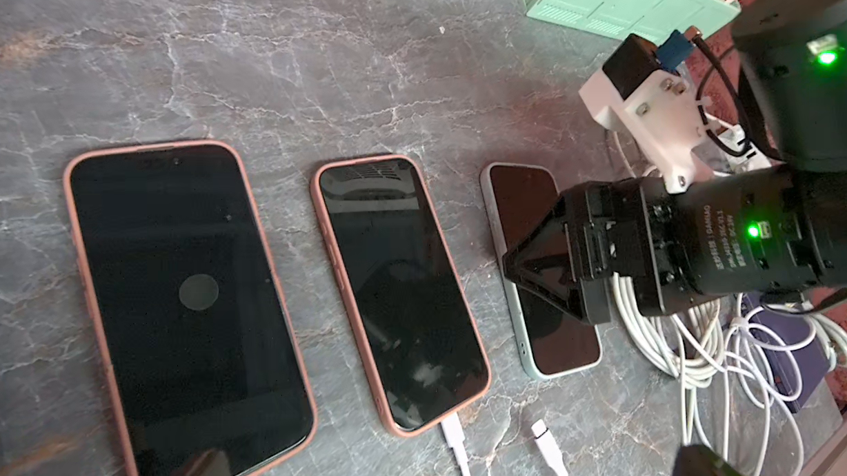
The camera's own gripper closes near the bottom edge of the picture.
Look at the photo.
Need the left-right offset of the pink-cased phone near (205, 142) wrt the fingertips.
Around 12.6 centimeters left.
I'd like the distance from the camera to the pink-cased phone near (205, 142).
That's 23.9 centimeters.
